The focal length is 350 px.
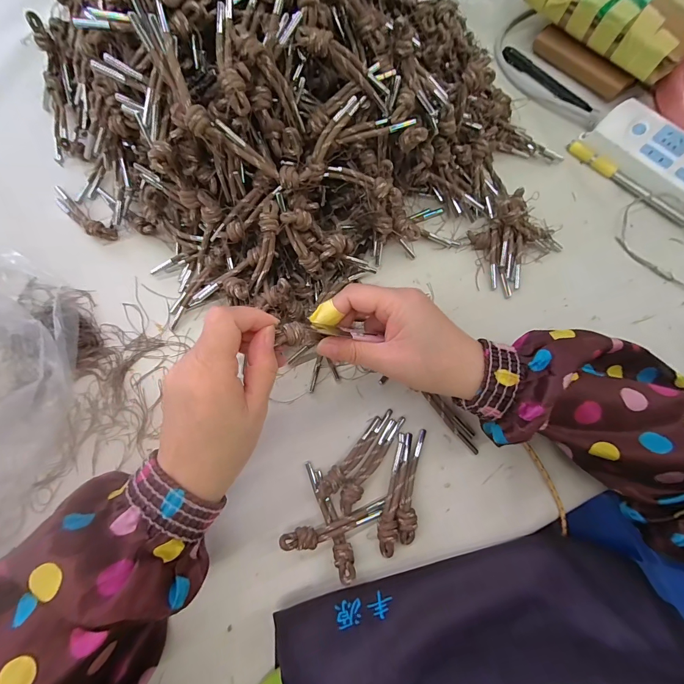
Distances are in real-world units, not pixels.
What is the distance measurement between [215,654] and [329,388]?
21.0cm

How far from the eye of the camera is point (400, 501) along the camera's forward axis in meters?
0.28

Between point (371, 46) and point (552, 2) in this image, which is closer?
point (371, 46)

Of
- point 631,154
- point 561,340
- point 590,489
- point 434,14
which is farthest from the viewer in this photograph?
point 631,154

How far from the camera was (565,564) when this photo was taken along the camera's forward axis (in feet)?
0.83

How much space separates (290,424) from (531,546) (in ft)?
0.69

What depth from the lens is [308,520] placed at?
0.28m

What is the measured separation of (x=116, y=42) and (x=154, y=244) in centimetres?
15.8

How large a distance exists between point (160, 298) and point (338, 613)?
0.30 metres

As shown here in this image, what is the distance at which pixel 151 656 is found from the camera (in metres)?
0.24

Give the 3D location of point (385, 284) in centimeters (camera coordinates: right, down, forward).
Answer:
(4.4, -5.8, 35.5)

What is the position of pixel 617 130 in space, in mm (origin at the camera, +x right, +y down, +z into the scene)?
(299, -229, 384)

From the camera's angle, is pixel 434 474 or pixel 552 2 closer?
pixel 434 474

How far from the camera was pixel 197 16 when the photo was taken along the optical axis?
0.24m

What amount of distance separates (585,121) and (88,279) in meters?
0.57

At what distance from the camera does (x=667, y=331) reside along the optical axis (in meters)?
0.33

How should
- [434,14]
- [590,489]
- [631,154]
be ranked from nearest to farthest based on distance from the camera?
[590,489]
[434,14]
[631,154]

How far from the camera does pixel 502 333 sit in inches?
13.15

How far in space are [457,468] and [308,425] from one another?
131mm

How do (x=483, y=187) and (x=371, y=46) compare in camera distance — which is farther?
(x=483, y=187)

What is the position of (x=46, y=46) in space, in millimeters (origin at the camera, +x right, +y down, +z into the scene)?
(-299, -299, 357)

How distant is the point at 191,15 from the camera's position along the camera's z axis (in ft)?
0.78

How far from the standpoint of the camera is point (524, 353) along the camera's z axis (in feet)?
0.82
